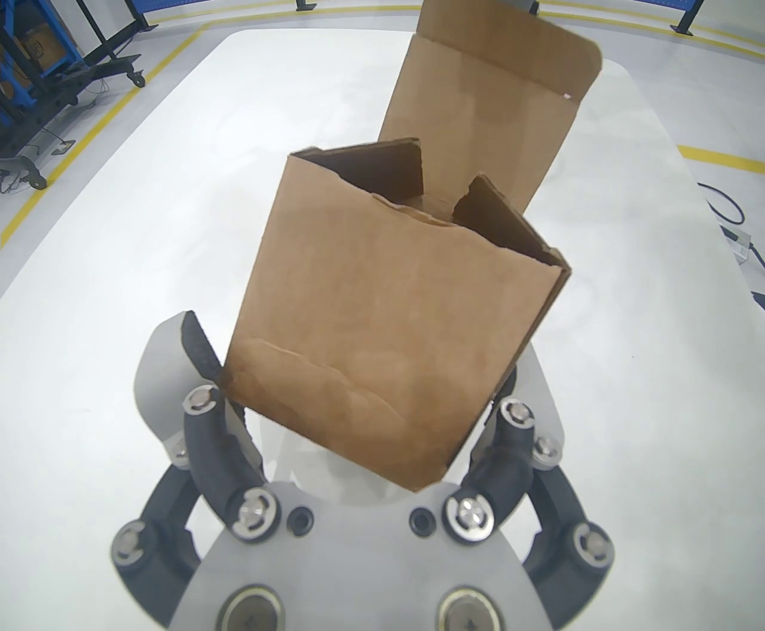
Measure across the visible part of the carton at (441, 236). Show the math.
Real size ~ 8.5 cm
Opposite edges: (289, 157), (556, 296)
Apparent size = sqrt((556 - 289)**2 + (296 - 157)**2) = 301 px
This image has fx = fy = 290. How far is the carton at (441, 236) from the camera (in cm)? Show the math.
Distance from the camera = focal length * real size / apparent size = 290 * 8.5 / 301 = 8.2 cm
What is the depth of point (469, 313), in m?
0.081
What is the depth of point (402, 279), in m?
0.083
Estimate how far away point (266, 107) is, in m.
0.314
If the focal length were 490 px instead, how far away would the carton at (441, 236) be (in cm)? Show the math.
Distance from the camera = focal length * real size / apparent size = 490 * 8.5 / 301 = 13.8 cm
